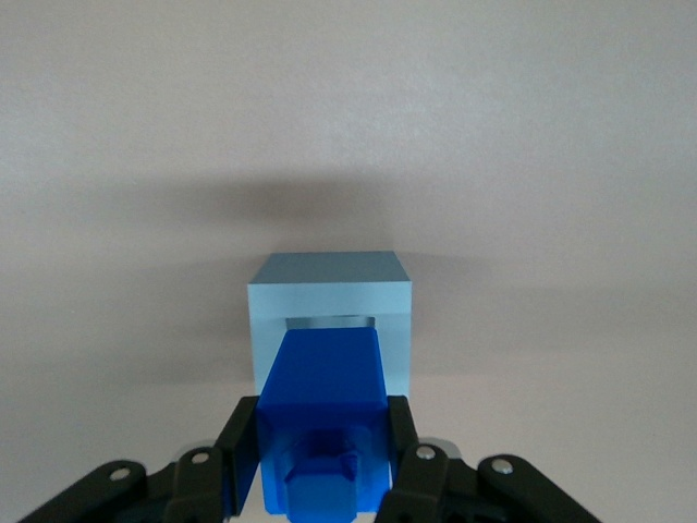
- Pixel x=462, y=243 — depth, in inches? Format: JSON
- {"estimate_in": 12.1}
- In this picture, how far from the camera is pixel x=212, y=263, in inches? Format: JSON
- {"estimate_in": 12.0}
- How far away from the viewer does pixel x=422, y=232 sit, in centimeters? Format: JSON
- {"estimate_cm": 30.4}
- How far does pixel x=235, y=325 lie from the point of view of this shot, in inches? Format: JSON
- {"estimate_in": 12.5}
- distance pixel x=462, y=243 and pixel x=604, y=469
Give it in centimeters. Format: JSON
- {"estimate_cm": 24.1}
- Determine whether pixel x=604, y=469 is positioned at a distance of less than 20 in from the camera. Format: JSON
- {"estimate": true}
